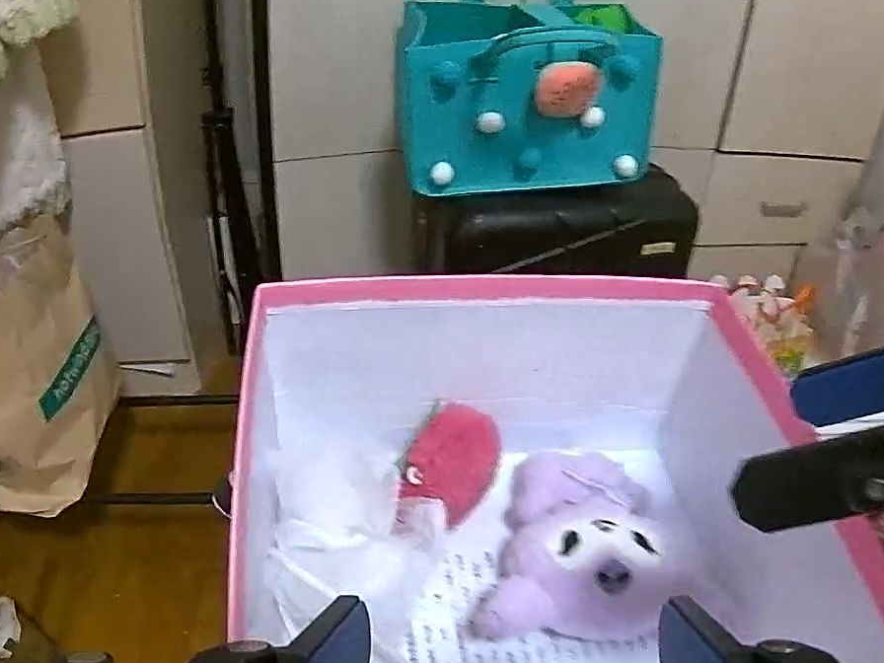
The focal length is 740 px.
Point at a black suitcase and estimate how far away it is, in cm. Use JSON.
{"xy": [555, 228], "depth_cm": 85.8}
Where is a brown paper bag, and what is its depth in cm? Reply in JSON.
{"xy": [4, 391], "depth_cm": 76.8}
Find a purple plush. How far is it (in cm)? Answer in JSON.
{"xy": [579, 539], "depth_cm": 30.2}
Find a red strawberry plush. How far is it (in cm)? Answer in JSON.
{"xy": [454, 456], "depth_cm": 31.5}
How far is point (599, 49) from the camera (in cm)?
73.2
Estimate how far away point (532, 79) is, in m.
0.742
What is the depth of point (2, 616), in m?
0.886
